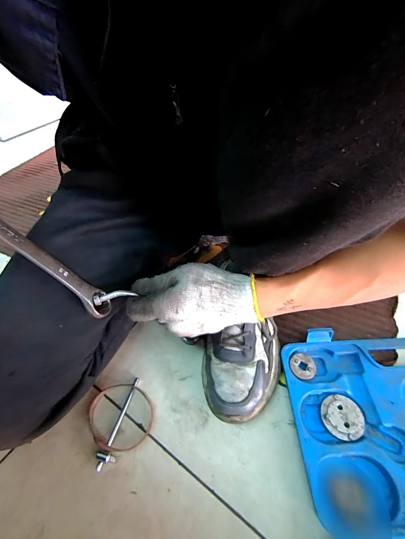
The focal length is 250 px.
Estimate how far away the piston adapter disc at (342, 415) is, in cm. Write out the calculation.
Opposite edges: (342, 395), (342, 441)
Real size ≈ 5.8 cm
Apparent size = 441 - 395 = 46 px
Depth = focal length · real size / apparent size = 250 · 5.8 / 46 = 31.5 cm
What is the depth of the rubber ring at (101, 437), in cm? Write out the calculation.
Opposite edges: (122, 383), (122, 452)
Real size ≈ 9.5 cm
Apparent size = 452 - 383 = 69 px
Depth = focal length · real size / apparent size = 250 · 9.5 / 69 = 34.4 cm
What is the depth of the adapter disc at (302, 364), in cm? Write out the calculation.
Opposite edges: (302, 352), (302, 380)
Real size ≈ 3.9 cm
Apparent size = 380 - 352 = 28 px
Depth = focal length · real size / apparent size = 250 · 3.9 / 28 = 34.8 cm
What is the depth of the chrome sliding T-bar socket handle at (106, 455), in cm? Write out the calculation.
Opposite edges: (135, 378), (109, 462)
Real size ≈ 11.8 cm
Apparent size = √((135 - 109)² + (462 - 378)²) = 88 px
Depth = focal length · real size / apparent size = 250 · 11.8 / 88 = 33.5 cm
